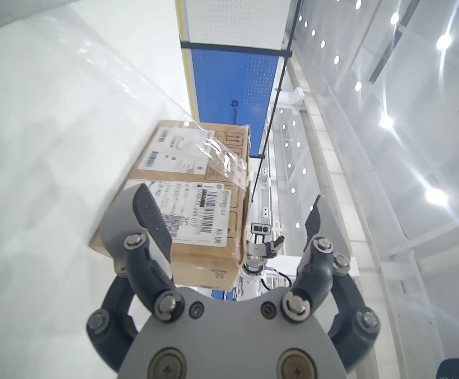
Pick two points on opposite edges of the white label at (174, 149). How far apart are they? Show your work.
Actual span: about 9.9 cm
Endpoints: (148, 147), (209, 153)
Apparent span = sqrt((209 - 148)^2 + (153 - 147)^2) = 61 px
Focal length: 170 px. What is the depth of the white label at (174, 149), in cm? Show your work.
Depth = focal length * actual span / apparent span = 170 * 9.9 / 61 = 27.6 cm
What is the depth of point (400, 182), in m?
4.21
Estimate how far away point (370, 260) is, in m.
4.66
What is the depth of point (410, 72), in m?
3.68
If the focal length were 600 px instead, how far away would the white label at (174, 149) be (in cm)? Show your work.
Depth = focal length * actual span / apparent span = 600 * 9.9 / 61 = 97.4 cm
